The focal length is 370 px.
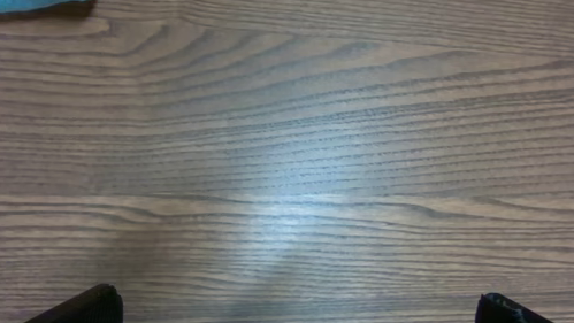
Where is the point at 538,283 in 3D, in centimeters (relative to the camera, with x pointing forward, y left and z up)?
(27.6, -19.5, -9.4)

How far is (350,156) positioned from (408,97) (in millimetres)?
68

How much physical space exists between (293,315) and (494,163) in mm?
192

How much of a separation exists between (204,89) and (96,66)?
0.238ft

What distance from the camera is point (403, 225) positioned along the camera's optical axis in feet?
0.88

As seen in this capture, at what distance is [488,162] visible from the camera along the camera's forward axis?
286 mm

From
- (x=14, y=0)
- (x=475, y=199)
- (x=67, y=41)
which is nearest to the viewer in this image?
(x=14, y=0)

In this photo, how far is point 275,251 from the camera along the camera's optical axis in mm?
253

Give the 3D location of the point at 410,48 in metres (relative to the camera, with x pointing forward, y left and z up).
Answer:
(0.293, -0.097, 0.088)

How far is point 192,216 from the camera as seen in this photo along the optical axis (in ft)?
0.82

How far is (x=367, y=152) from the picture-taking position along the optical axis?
27.4 cm

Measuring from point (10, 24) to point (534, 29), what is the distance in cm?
39.8

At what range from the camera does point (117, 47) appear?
0.858ft

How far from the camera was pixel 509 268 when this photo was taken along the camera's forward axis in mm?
275

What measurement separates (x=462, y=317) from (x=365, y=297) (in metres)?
0.08

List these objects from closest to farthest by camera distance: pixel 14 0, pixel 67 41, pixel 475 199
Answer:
1. pixel 14 0
2. pixel 67 41
3. pixel 475 199

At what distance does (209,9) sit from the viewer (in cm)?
27.5

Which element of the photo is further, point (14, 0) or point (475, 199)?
point (475, 199)

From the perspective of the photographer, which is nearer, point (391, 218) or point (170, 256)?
point (170, 256)

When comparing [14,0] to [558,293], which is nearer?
[14,0]

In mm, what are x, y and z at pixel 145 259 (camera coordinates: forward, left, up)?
(242, 91, -63)

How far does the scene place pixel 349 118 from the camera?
0.906ft

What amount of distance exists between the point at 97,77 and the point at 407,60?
225 mm
